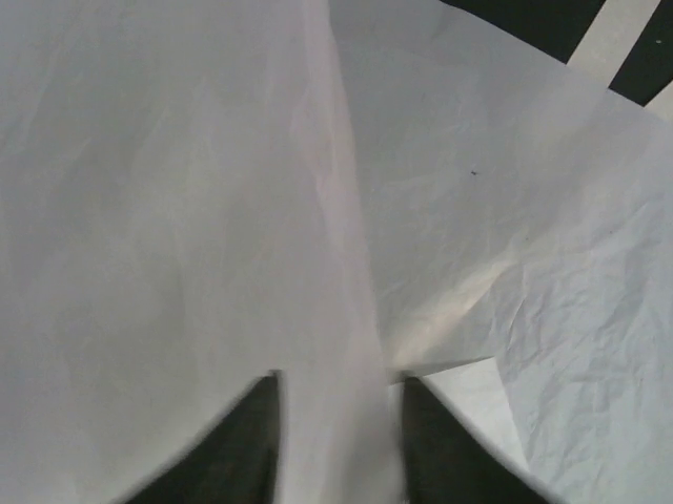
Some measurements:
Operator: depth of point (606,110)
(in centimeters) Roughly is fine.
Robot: Point (606,110) sits about 20 cm away.
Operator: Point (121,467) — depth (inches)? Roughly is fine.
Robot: About 8 in.
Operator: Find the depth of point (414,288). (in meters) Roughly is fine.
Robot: That's 0.20 m.
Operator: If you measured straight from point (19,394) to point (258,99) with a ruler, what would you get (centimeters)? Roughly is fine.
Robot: Just about 19 cm.
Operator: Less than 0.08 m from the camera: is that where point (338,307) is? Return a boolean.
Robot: False
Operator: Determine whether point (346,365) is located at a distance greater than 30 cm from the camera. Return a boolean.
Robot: False
